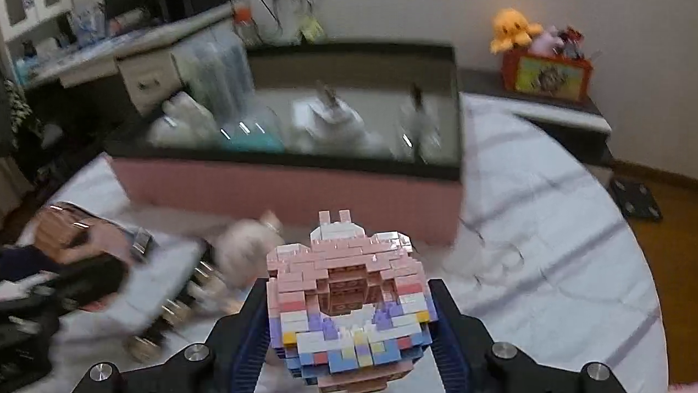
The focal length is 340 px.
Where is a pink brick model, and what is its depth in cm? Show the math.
Pixel: (352, 308)
Edges: (268, 308), (430, 297)
Apparent size = √((430 - 268)² + (308 - 297)²) = 162 px
Physical size ≈ 4.7 cm
Distance = focal length × physical size / apparent size = 340 × 4.7 / 162 = 9.9 cm
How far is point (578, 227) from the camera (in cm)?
18.9
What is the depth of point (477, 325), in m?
0.084
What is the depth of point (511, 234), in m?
0.193
